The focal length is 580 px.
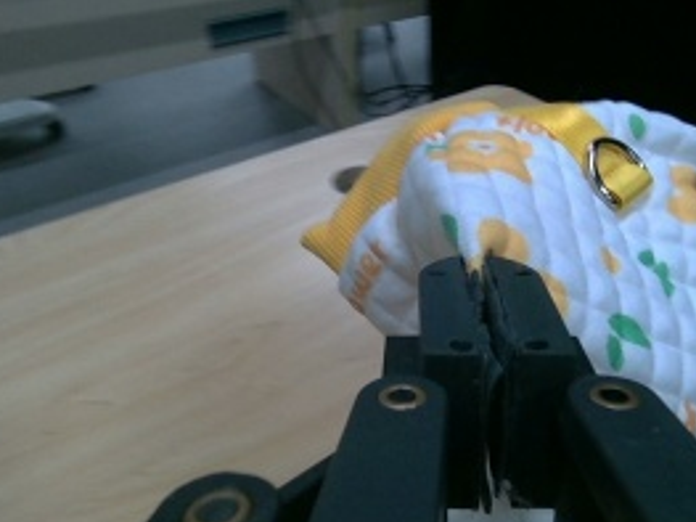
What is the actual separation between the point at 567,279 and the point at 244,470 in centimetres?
20.5

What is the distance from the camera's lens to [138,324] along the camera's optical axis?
35.8cm

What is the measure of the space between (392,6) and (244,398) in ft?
4.679

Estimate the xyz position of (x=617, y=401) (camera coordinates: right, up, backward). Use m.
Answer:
(0.034, -0.017, -0.068)

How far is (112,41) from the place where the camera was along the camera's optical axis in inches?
49.68

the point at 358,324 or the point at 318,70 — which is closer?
the point at 358,324

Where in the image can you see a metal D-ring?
(617,168)

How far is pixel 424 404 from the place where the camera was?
6.8 cm

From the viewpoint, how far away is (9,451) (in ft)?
0.963

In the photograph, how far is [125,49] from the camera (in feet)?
4.206

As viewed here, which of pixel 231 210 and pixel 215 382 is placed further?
pixel 231 210

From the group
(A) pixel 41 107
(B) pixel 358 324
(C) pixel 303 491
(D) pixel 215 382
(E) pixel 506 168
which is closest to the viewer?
(C) pixel 303 491

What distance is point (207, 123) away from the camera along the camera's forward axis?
175.1 cm

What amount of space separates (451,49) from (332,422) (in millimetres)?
1265

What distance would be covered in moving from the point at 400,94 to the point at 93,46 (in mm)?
941

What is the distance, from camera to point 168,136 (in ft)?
5.554

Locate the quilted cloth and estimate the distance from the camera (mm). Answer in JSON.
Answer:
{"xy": [649, 284], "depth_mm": 153}

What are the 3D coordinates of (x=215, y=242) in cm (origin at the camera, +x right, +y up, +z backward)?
(-9.2, 1.3, -41.9)

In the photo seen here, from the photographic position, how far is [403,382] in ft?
0.238
